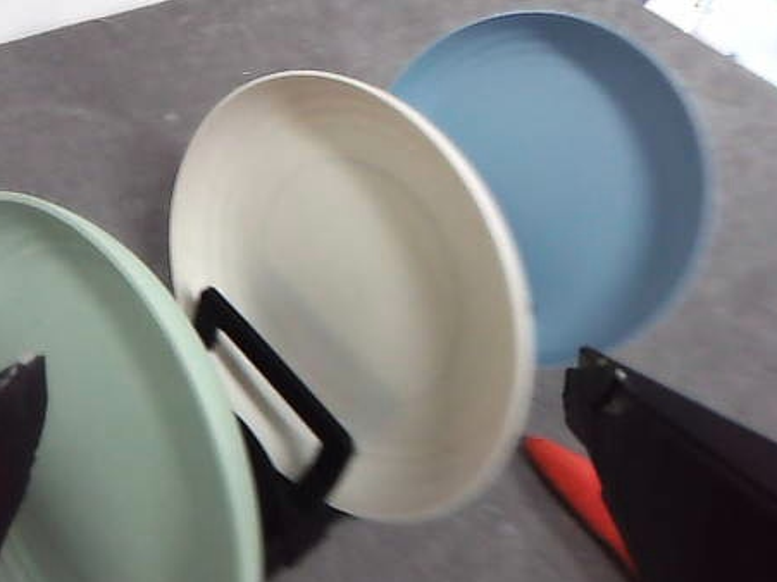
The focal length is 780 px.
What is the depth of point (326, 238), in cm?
36.4
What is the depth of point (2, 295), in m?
0.313
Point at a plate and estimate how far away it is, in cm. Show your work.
Location: (326, 209)
Edge pixels: (225, 100), (500, 469)
Apparent span = √((500 - 225)² + (469 - 100)²) = 460 px
True span ≈ 19.7 cm
Distance from the camera = focal length × true span / apparent span = 780 × 19.7 / 460 = 33.4 cm
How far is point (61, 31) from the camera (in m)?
0.641
